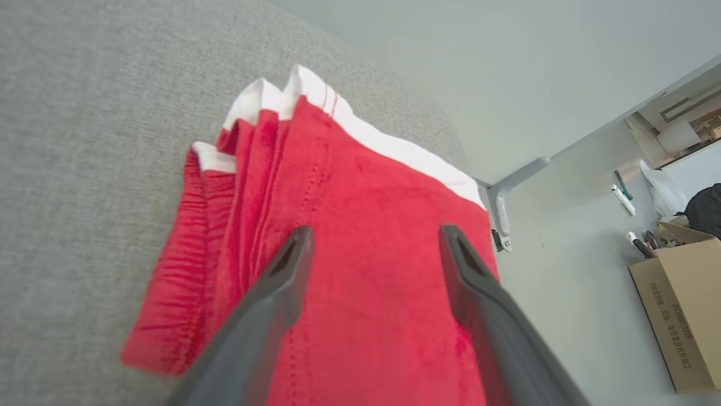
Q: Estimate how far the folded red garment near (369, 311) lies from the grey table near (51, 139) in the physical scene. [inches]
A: 6
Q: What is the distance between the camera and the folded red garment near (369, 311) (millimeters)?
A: 123
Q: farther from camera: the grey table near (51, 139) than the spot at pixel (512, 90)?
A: Nope.
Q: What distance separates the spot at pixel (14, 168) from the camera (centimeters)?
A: 11
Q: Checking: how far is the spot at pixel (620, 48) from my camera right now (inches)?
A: 23
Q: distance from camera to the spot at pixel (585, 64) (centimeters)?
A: 62
